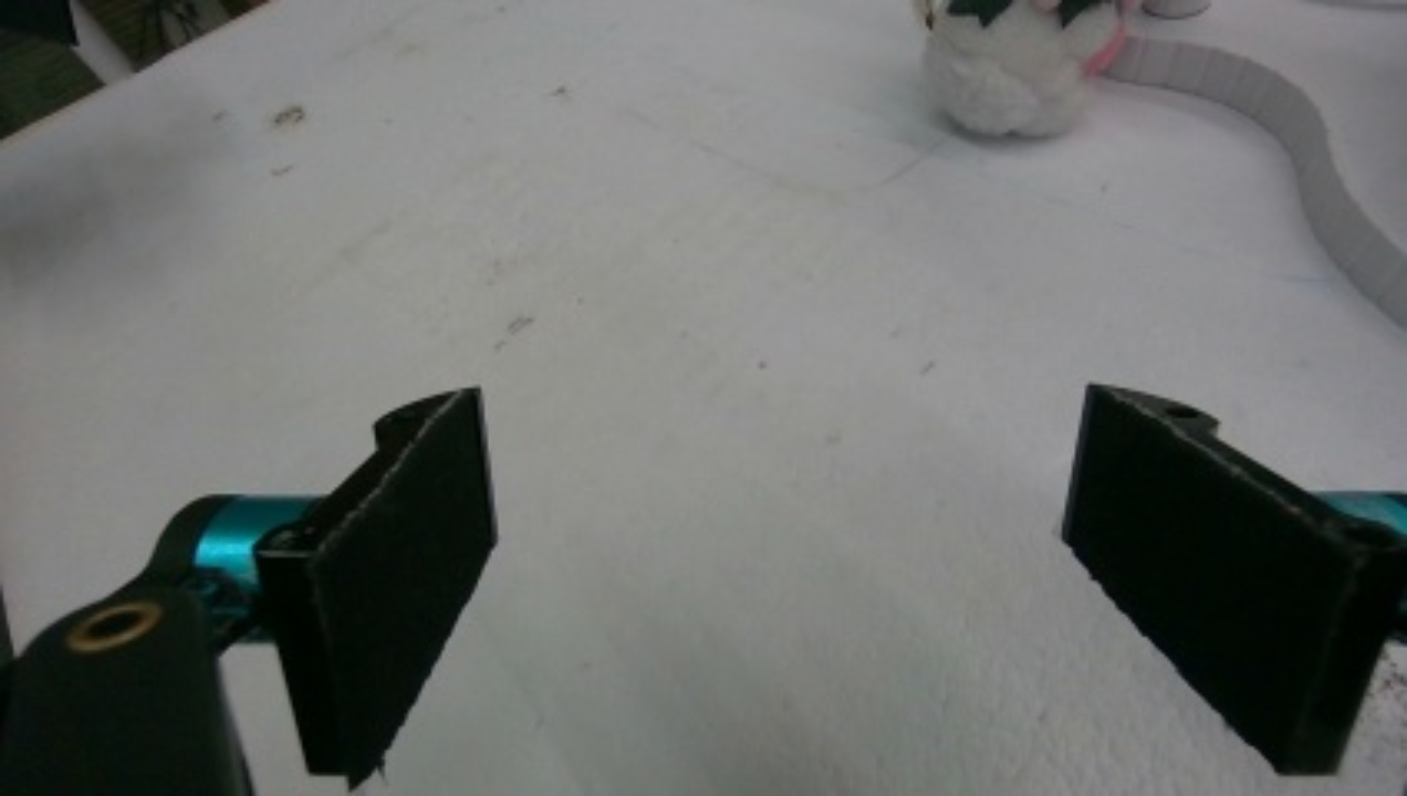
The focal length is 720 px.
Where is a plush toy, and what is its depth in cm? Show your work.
Position in the image: (1013, 54)
Endpoints: (927, 67), (1103, 67)
Span in the image = 1103 - 927 = 176 px
Real span ≈ 5.2 cm
Depth = focal length × real span / span in the image = 720 × 5.2 / 176 = 21.3 cm
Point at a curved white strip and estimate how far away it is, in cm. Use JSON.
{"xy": [1209, 74], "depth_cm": 22.8}
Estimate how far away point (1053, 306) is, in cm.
19.3
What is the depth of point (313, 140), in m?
0.347
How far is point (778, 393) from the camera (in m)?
0.194
